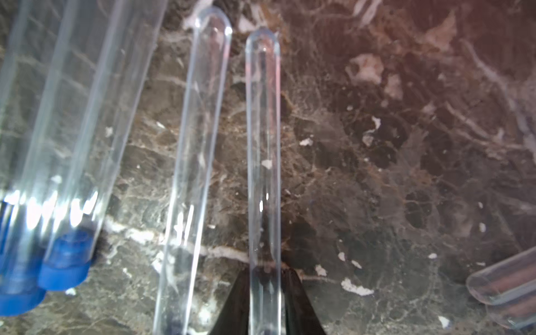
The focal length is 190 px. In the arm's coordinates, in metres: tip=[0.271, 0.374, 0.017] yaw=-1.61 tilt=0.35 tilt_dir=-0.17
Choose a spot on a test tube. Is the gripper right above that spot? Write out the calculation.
Test tube: at (263, 54)
Where the gripper would land: (266, 279)
Gap right in the image: about -0.003 m
Gap up in the image: about 0.099 m
Image right, in the arm's axes = (cos(yaw), sin(yaw)) = (cos(-1.61), sin(-1.61)) = (-0.039, -0.999)
Image up, in the arm's axes = (-sin(yaw), cos(yaw)) = (0.999, -0.039)
Move = gap right * image right + gap up * image up = -0.003 * (-0.039, -0.999) + 0.099 * (0.999, -0.039) = (0.099, -0.001) m
Target = tip + move = (0.271, 0.374) + (0.099, -0.001) = (0.370, 0.373) m
Length of the move = sqrt(0.099^2 + (-0.001)^2) = 0.099 m
Lined up (within 0.02 m)? 0.099 >= 0.02, so no
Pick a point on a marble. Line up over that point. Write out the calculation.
Marble: at (408, 79)
Where the gripper would land: (266, 279)
Gap right in the image: about 0.063 m
Gap up in the image: about 0.091 m
Image right, in the arm's axes = (cos(yaw), sin(yaw)) = (cos(-1.61), sin(-1.61)) = (-0.039, -0.999)
Image up, in the arm's axes = (-sin(yaw), cos(yaw)) = (0.999, -0.039)
Move = gap right * image right + gap up * image up = 0.063 * (-0.039, -0.999) + 0.091 * (0.999, -0.039) = (0.088, -0.066) m
Target = tip + move = (0.271, 0.374) + (0.088, -0.066) = (0.359, 0.308) m
Length of the move = sqrt(0.088^2 + (-0.066)^2) = 0.110 m
Lined up before moving (within 0.02 m)? 0.110 >= 0.02, so no
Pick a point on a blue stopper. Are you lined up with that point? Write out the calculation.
Blue stopper: at (66, 267)
Where the gripper would land: (266, 279)
Gap right in the image: about -0.085 m
Gap up in the image: about 0.016 m
Image right, in the arm's axes = (cos(yaw), sin(yaw)) = (cos(-1.61), sin(-1.61)) = (-0.039, -0.999)
Image up, in the arm's axes = (-sin(yaw), cos(yaw)) = (0.999, -0.039)
Move = gap right * image right + gap up * image up = -0.085 * (-0.039, -0.999) + 0.016 * (0.999, -0.039) = (0.019, 0.084) m
Target = tip + move = (0.271, 0.374) + (0.019, 0.084) = (0.290, 0.458) m
Length of the move = sqrt(0.019^2 + 0.084^2) = 0.086 m
Lined up (within 0.02 m)? 0.086 >= 0.02, so no
